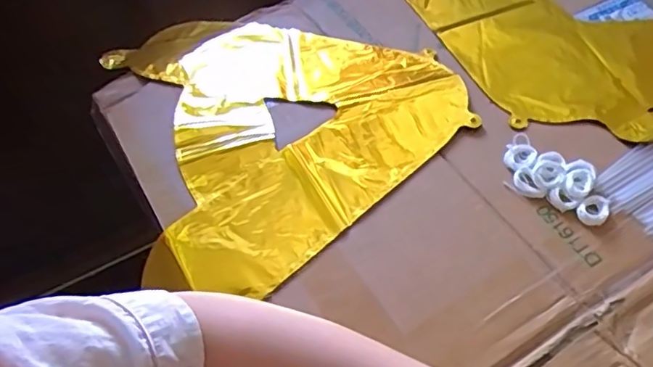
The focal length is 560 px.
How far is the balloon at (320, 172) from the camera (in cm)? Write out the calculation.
Edge pixels: (104, 67), (448, 67)
Actual size ≈ 34.5 cm
Apparent size = 448 − 104 = 344 px
Distance = focal length × actual size / apparent size = 560 × 34.5 / 344 = 56.2 cm
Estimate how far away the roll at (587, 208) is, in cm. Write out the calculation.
Edge pixels: (575, 210), (610, 210)
Actual size ≈ 2.8 cm
Apparent size = 610 − 575 = 35 px
Distance = focal length × actual size / apparent size = 560 × 2.8 / 35 = 44.8 cm
